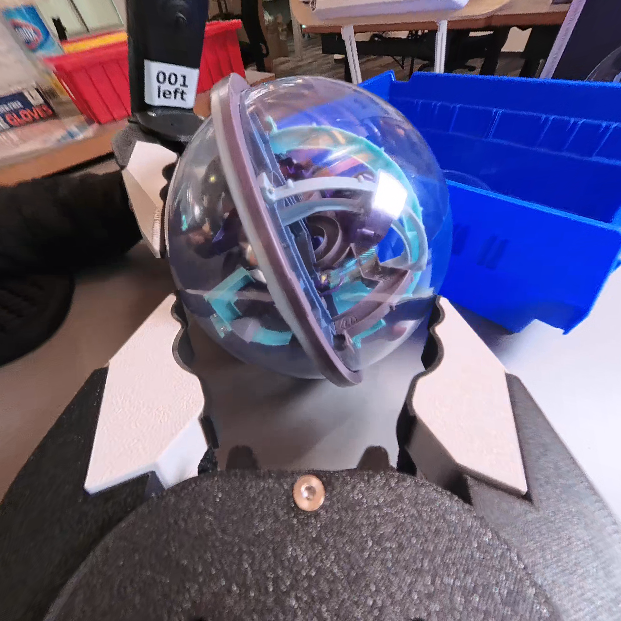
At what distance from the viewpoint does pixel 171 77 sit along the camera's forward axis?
7.64 inches

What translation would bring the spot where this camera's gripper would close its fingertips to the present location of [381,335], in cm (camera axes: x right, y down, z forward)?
(3.0, 2.5, -4.1)

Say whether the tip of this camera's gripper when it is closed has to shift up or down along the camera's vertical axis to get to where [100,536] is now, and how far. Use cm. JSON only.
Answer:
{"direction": "down", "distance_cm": 5.5}

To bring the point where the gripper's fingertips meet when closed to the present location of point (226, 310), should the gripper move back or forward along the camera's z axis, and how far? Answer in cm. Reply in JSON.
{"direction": "back", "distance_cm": 4.6}

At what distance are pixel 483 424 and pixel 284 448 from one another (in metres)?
0.14

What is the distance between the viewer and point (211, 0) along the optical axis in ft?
8.26

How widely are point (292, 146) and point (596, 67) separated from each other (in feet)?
1.15

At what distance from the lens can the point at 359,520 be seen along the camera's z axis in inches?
1.81

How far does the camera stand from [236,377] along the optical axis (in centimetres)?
20.6

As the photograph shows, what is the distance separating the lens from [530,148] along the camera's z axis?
0.27m

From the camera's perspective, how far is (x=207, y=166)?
101 mm

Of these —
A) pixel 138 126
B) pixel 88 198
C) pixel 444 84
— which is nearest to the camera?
pixel 138 126

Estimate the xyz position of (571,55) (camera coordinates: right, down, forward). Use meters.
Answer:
(0.251, -0.245, 0.251)

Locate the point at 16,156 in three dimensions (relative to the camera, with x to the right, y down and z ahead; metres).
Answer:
(-0.575, -0.303, 0.511)

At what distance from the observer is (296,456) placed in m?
0.17

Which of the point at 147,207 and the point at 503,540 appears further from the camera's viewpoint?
the point at 147,207

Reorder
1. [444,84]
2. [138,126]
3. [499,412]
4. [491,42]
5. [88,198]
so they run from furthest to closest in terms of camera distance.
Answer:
[491,42] → [444,84] → [88,198] → [138,126] → [499,412]

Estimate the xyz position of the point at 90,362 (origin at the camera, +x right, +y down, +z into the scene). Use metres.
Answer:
(-0.197, 0.047, 0.234)

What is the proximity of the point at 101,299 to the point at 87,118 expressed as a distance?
0.65 m

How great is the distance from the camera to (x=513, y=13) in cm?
100.1

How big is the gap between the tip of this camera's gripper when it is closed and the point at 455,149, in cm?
30.8

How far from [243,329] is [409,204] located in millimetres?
84

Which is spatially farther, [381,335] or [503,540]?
[381,335]

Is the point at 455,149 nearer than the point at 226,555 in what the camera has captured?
No

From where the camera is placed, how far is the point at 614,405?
162 millimetres

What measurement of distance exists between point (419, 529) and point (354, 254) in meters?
0.08

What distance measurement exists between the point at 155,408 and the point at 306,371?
0.209 feet
